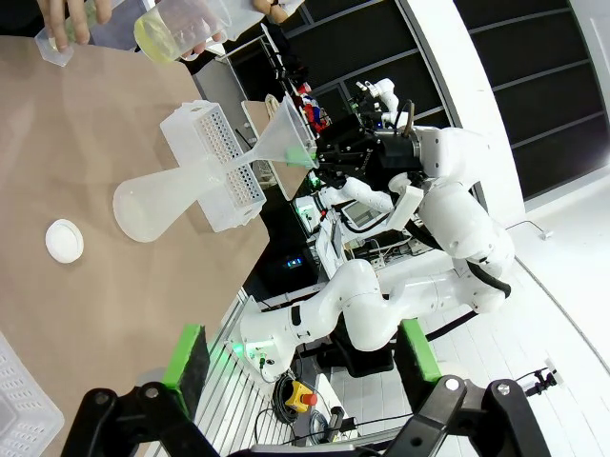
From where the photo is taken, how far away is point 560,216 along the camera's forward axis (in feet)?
13.020

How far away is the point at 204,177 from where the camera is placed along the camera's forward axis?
0.471 metres

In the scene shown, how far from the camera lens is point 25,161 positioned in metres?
0.319

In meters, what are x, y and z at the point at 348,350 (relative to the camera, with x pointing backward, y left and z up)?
(-2.606, -0.357, -0.919)

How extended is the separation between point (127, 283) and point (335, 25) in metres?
5.105

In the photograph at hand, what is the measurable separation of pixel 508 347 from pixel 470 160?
2965 millimetres

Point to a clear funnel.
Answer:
(281, 138)

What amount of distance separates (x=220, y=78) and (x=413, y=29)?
279.5 centimetres

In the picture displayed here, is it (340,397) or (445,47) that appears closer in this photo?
(340,397)

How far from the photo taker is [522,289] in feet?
10.640

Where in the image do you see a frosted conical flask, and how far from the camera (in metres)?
(157, 199), 0.487 metres

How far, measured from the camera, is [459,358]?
2905 mm

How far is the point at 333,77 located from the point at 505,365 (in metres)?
4.291

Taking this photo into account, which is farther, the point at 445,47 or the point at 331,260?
the point at 445,47

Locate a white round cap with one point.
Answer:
[63,241]

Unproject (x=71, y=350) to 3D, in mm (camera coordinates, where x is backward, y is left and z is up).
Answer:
(-308, 259, -130)

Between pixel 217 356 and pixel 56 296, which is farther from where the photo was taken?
pixel 217 356

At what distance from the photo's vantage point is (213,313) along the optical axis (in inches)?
24.22

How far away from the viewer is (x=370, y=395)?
301.8 cm

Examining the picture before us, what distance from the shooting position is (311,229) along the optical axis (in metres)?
2.069
